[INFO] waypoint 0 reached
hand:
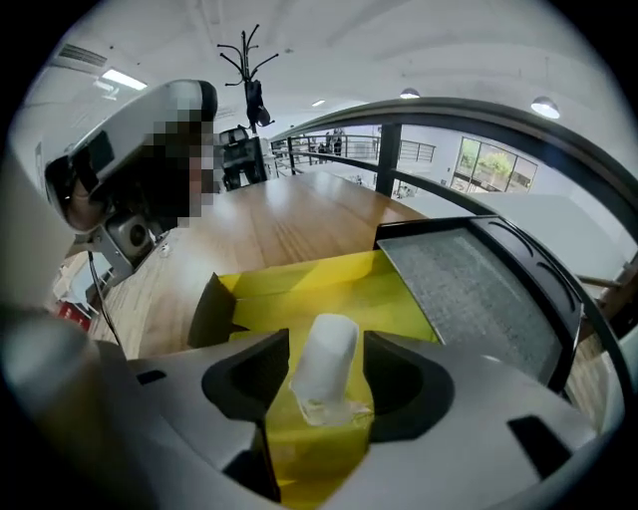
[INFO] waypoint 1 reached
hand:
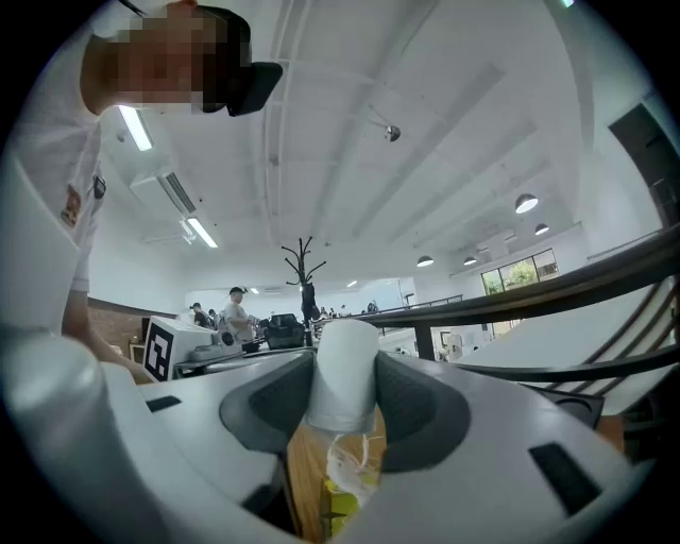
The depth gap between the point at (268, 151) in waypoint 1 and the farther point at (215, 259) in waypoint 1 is 247.4 cm.
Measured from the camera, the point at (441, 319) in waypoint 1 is 50.6 cm away.
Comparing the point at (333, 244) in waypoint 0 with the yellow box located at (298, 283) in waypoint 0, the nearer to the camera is the yellow box located at (298, 283) in waypoint 0.
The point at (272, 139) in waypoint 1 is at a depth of 224.3 cm.
